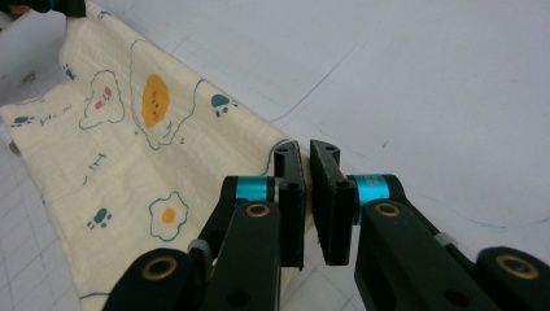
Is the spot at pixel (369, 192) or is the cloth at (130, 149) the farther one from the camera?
the cloth at (130, 149)
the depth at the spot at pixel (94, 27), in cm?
24.3 centimetres
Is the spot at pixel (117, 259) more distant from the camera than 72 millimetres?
yes
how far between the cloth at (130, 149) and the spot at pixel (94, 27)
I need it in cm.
12.6 centimetres
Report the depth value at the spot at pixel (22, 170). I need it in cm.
23.2 centimetres
